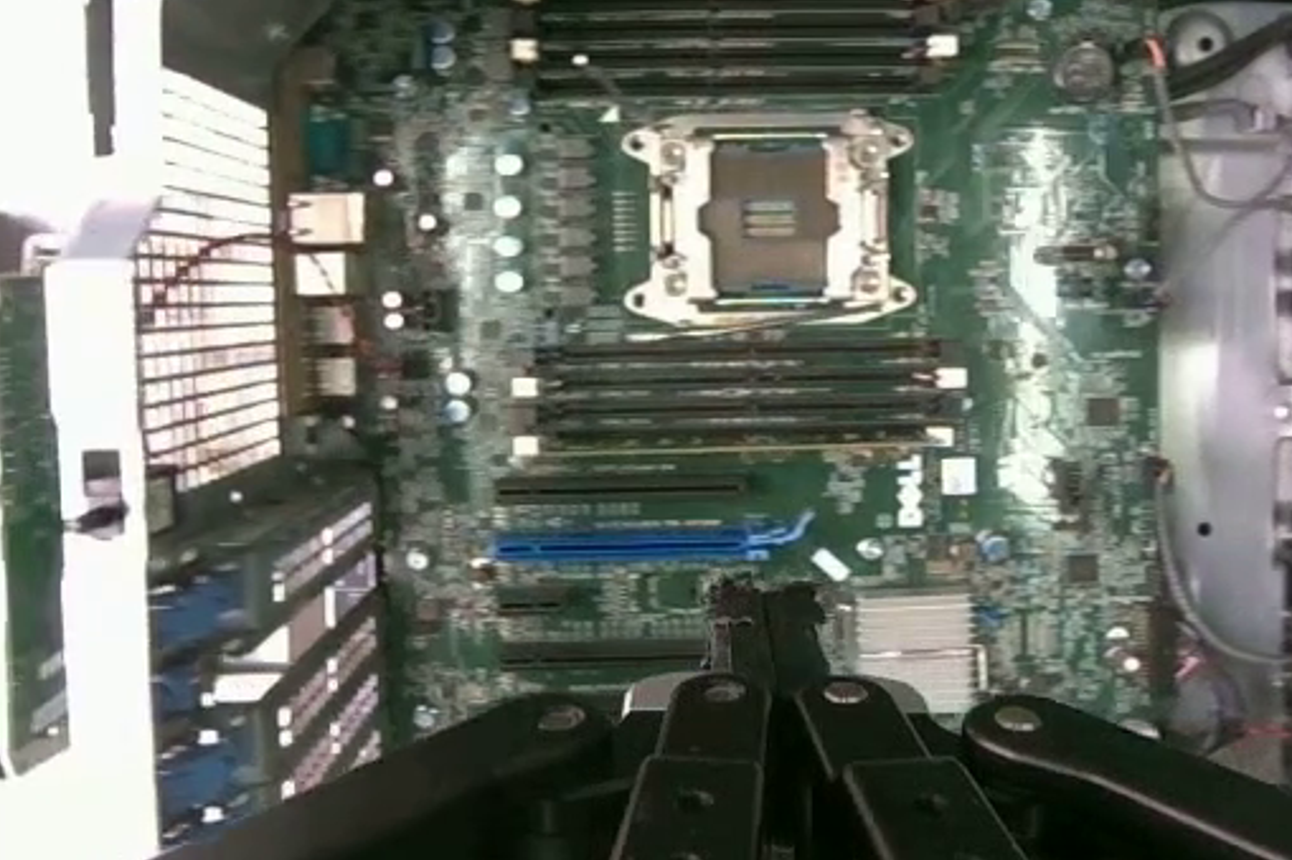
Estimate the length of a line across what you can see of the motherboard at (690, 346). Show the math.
Real span ≈ 30.2 cm
Edge pixels: (308, 356), (1156, 336)
Apparent span = sqrt((1156 - 308)^2 + (356 - 336)^2) = 848 px
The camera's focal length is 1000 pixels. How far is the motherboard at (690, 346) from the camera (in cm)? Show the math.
Distance from the camera = focal length * real span / apparent span = 1000 * 30.2 / 848 = 35.6 cm
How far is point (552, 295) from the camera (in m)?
0.357
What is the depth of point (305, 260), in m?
0.331
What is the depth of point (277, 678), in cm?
26.9
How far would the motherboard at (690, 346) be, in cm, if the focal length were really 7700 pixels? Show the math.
Distance from the camera = focal length * real span / apparent span = 7700 * 30.2 / 848 = 274.2 cm
